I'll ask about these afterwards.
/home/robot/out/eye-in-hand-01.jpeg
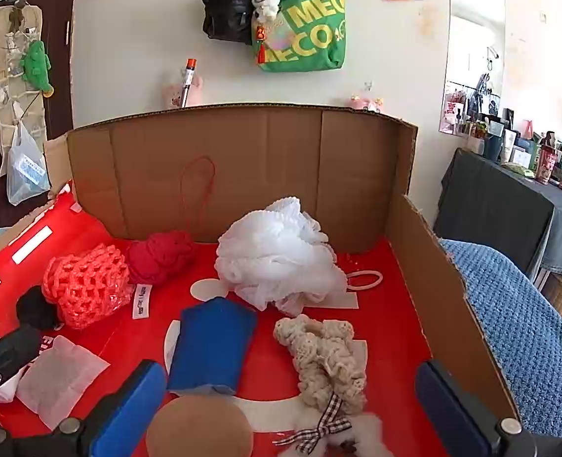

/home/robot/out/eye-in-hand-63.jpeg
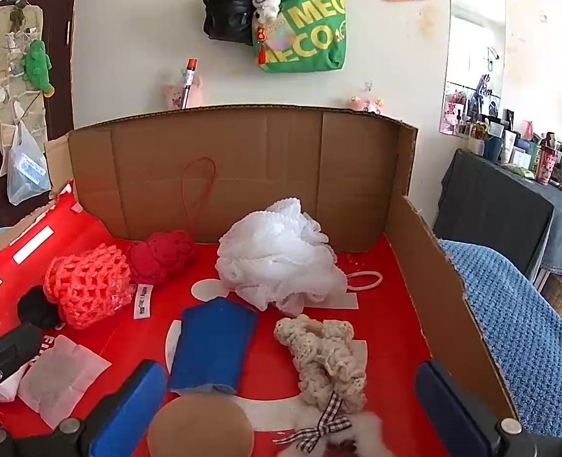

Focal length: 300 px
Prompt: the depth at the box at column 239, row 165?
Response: 27.5cm.

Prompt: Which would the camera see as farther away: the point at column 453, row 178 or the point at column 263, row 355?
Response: The point at column 453, row 178.

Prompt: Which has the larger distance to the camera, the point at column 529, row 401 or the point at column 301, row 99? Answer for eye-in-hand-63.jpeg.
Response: The point at column 301, row 99.

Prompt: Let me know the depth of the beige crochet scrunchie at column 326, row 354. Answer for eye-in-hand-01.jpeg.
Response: 14.6cm.

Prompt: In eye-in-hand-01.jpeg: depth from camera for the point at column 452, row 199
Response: 114.6cm.

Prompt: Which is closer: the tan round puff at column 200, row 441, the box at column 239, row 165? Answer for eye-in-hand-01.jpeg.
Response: The tan round puff.

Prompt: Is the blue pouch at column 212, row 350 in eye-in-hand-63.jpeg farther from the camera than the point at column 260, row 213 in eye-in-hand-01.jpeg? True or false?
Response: False.

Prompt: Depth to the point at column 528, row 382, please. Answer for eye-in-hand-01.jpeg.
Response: 14.3cm.

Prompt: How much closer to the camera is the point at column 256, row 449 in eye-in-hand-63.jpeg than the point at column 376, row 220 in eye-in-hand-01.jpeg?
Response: 15.9cm.

